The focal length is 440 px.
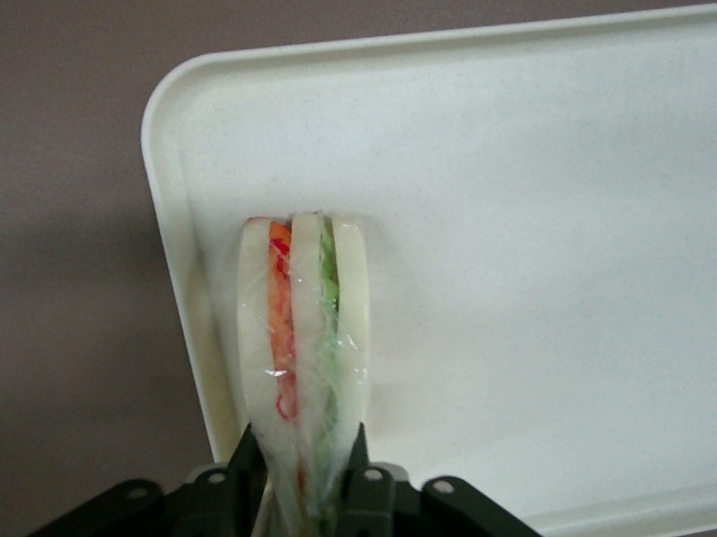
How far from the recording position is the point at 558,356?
221mm

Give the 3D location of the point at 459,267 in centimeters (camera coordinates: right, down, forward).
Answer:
(4.7, -0.3, 20.7)

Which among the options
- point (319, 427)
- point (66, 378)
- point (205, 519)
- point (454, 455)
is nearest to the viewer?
point (205, 519)

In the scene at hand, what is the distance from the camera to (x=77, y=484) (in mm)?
211

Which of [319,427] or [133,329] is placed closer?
[319,427]

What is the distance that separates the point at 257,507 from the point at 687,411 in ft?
0.767

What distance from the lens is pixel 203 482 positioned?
0.110 meters

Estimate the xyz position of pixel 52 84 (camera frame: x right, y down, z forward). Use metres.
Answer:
(-0.127, -0.078, 0.177)

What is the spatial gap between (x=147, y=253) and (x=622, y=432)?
0.848ft

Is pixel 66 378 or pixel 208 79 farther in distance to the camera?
pixel 66 378

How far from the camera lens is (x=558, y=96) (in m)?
0.197

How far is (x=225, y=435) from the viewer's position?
0.208m

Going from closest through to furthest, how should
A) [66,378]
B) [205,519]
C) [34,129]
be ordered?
[205,519] < [34,129] < [66,378]

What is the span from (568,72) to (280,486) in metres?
0.205

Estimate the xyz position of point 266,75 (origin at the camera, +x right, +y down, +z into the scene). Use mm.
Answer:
(-40, -84, 183)

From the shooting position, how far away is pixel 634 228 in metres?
0.212

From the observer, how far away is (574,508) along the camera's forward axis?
0.240m

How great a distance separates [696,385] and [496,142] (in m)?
0.173

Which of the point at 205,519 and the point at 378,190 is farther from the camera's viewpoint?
the point at 378,190

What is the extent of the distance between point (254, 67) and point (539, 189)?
0.139m

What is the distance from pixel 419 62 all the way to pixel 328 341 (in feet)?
0.425

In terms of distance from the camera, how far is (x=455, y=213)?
202 millimetres

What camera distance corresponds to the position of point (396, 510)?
103 millimetres
